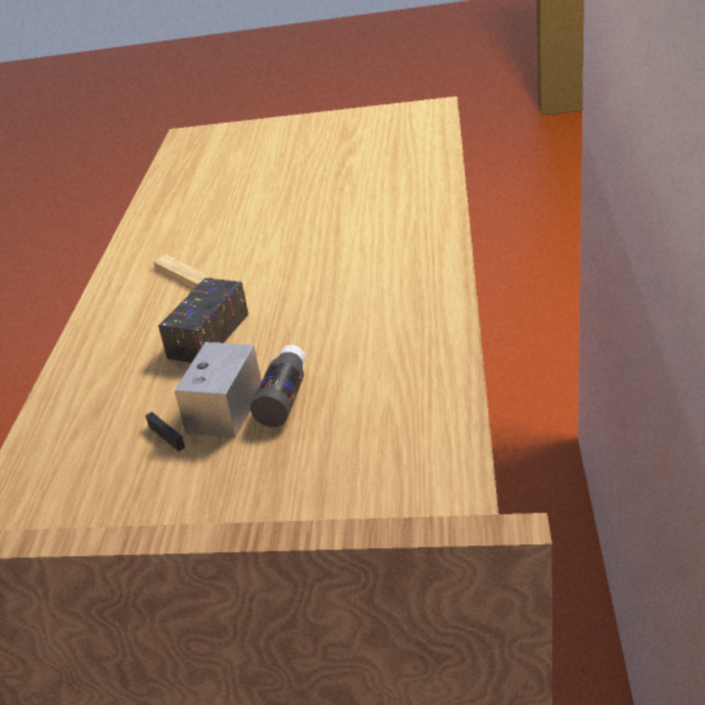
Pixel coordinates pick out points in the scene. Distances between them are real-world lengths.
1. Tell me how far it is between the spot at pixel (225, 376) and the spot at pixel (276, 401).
6.2 cm
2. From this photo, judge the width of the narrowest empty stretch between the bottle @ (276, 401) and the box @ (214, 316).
10.0 cm
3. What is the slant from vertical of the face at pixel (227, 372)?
89°
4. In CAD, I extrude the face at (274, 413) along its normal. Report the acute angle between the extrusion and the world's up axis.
90°
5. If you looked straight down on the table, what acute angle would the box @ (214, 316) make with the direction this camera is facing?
28°
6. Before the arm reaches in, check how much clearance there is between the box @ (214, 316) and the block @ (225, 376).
4.4 cm
